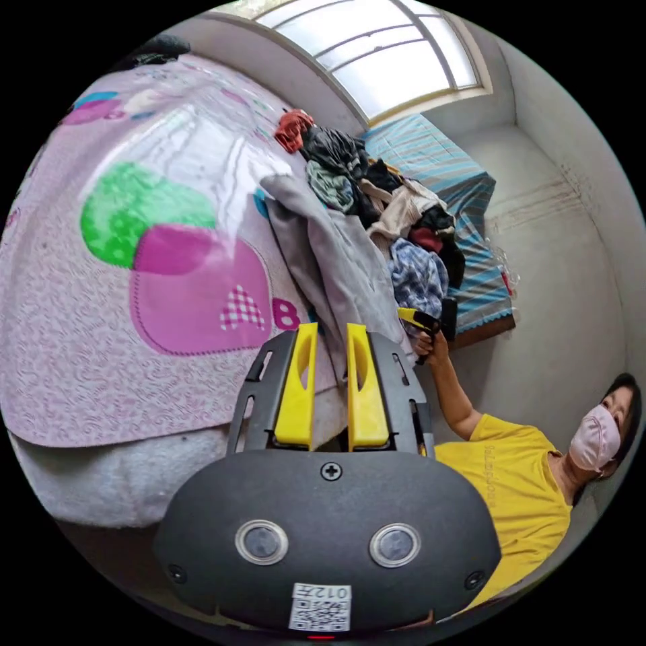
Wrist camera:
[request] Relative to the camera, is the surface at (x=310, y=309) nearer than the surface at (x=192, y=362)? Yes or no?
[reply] no
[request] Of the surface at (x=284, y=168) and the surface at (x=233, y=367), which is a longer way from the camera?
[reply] the surface at (x=284, y=168)
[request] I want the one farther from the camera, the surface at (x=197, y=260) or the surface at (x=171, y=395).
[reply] the surface at (x=197, y=260)
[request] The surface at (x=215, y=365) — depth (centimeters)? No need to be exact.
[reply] 13cm
